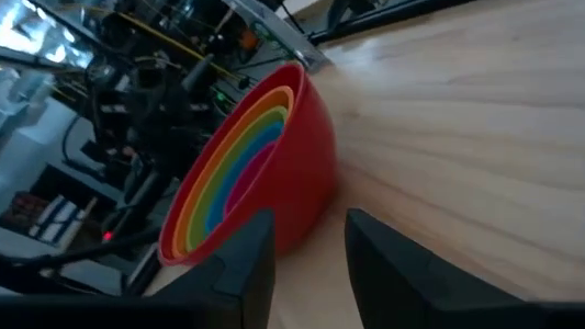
The camera sees pixel [401, 120] at a depth of 36.0 centimetres.
As for pixel [171, 146] and pixel [453, 40], the farther away is pixel [171, 146].
Comparing pixel [310, 125] with pixel [389, 271], the nearer to the camera is pixel [389, 271].
The distance separating pixel [389, 271] and pixel [416, 183] is roughly 23.1 centimetres.
Checking pixel [416, 183] against pixel [332, 14], the farther from the camera turns out to be pixel [332, 14].
Straight-line distance, pixel [171, 146] to pixel [310, 125]: 45.5 centimetres.
Pixel [453, 40] and pixel [332, 14] are 35.7 centimetres apart.
